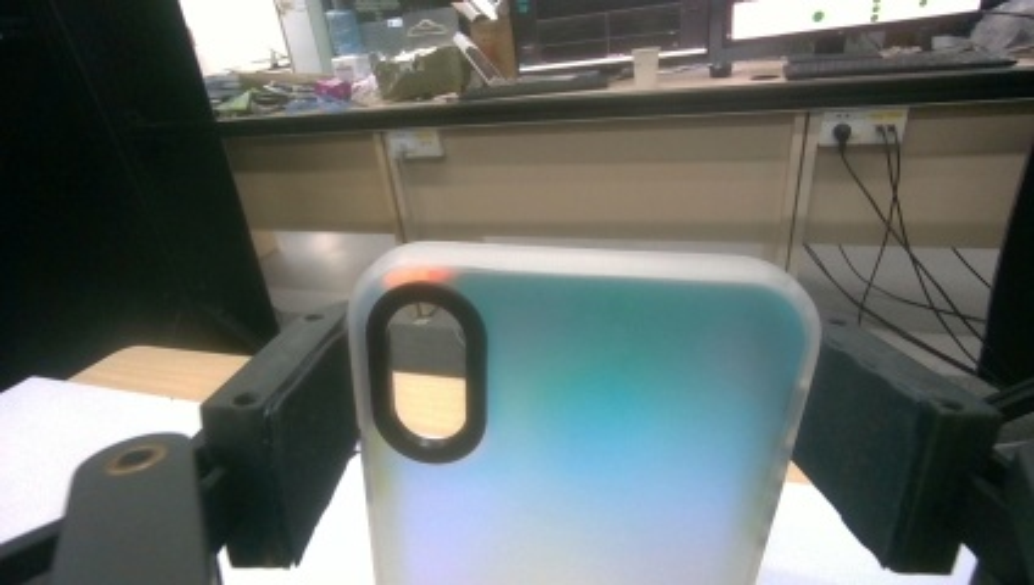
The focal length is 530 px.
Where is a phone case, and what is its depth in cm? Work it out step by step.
Location: (601, 481)
Endpoints: (359, 414), (798, 414)
Size in pixels = 798 − 359 = 439 px
Physical size ≈ 6.7 cm
Depth = focal length × physical size / size in pixels = 530 × 6.7 / 439 = 8.1 cm
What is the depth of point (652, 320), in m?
0.074
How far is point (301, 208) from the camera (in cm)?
185.1
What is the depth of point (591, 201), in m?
1.563
